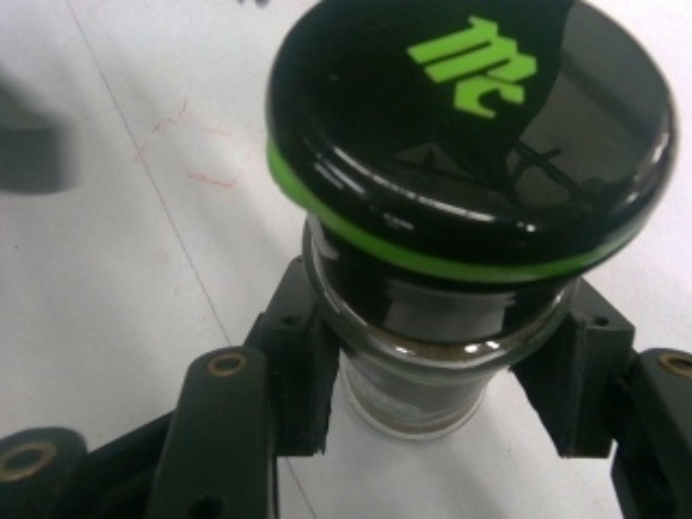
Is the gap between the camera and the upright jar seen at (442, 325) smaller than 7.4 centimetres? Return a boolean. true
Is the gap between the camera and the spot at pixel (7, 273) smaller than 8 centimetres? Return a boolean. false
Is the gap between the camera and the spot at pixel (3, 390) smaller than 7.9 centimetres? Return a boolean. false
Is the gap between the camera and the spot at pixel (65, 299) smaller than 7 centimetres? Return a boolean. false
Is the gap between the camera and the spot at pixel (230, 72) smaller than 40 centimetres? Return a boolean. true
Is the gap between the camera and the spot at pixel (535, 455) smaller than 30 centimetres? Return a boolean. true
